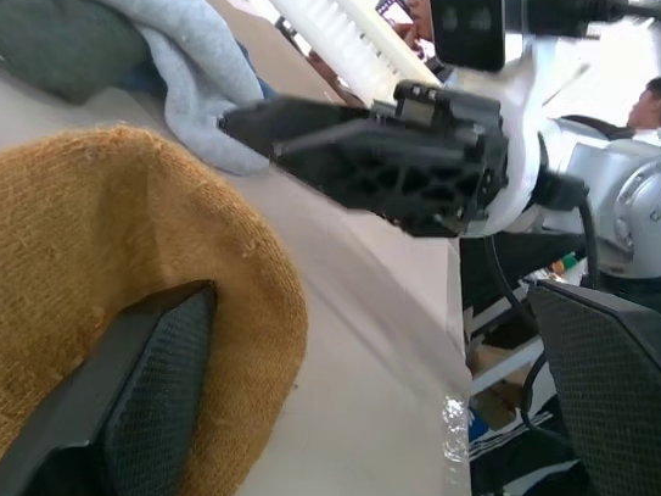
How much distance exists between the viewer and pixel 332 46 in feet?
1.262

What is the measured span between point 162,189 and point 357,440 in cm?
13.9

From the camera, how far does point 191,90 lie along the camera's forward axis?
0.782ft

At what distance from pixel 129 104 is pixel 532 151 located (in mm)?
180

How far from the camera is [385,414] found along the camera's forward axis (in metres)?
0.215

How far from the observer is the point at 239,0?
20.59 inches

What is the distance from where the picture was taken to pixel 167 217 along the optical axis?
9.3 cm

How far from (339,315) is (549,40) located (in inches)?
5.96

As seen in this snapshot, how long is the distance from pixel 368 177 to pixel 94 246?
98mm

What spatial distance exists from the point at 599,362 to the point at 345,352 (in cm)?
15.5

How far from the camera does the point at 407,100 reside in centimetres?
18.6

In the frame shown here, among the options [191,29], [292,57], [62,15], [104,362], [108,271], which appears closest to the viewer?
[104,362]

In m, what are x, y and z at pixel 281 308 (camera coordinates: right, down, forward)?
(-0.010, 0.013, 0.098)

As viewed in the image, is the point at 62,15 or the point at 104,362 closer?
the point at 104,362

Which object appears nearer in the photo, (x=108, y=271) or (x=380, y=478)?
(x=108, y=271)

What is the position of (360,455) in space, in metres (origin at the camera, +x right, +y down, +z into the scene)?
(0.012, 0.081, 0.184)

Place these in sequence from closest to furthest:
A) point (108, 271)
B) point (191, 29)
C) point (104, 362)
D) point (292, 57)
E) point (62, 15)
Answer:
point (104, 362), point (108, 271), point (62, 15), point (191, 29), point (292, 57)

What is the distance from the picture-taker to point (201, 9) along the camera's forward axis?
0.230 meters

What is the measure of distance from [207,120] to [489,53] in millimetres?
139

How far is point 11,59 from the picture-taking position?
0.534 feet

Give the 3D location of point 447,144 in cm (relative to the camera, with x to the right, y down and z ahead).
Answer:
(4.1, -3.6, 16.6)

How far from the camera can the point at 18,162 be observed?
2.79 inches
